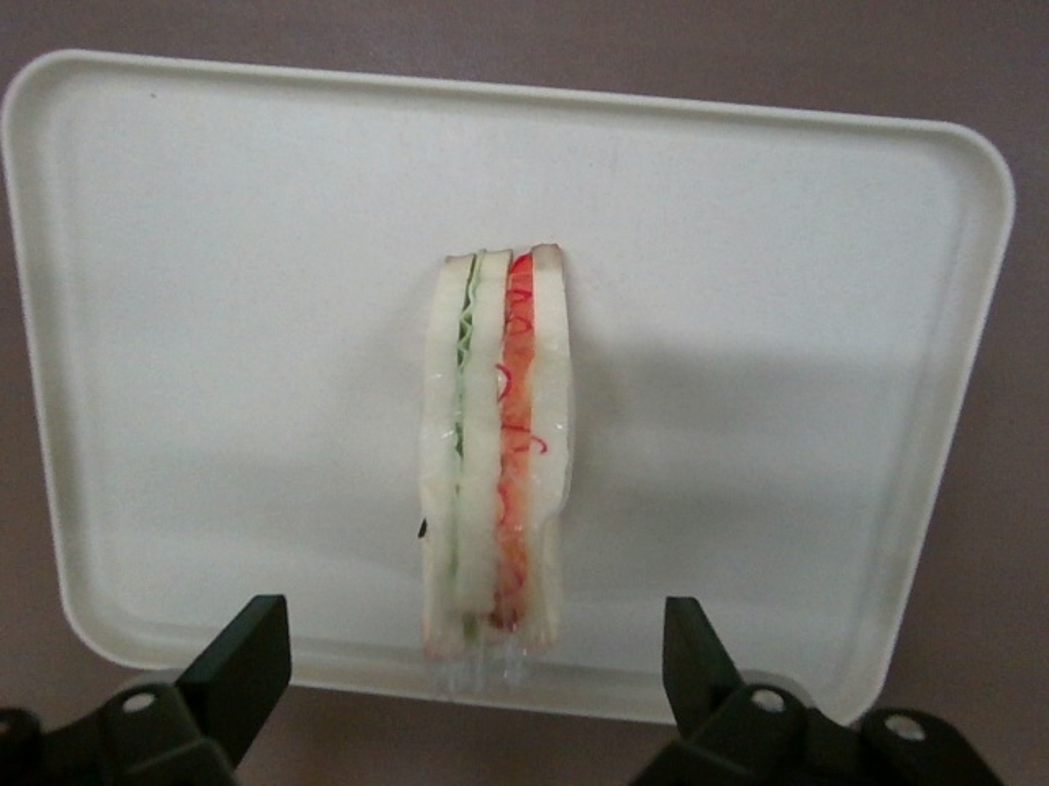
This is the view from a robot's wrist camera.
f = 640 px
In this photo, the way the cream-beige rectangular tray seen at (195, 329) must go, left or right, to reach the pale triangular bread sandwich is right.
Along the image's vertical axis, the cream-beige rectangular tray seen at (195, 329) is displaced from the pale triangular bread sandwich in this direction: up.
